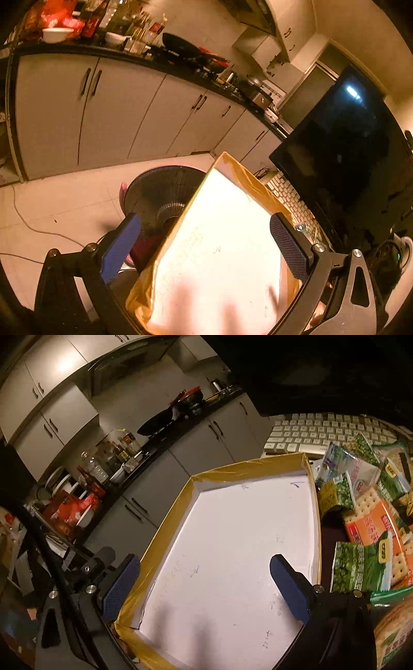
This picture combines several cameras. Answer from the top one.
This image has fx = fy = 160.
Operator: I'd like to know which is nearer the camera: point <277, 46> or point <142, 99>.
Robot: point <142, 99>
Operator: I'd like to know which is nearer the camera: point <139, 140> or point <83, 150>.
Robot: point <83, 150>
Operator: I'd like to know which is nearer the camera: point <217, 261> or point <212, 47>.
Robot: point <217, 261>
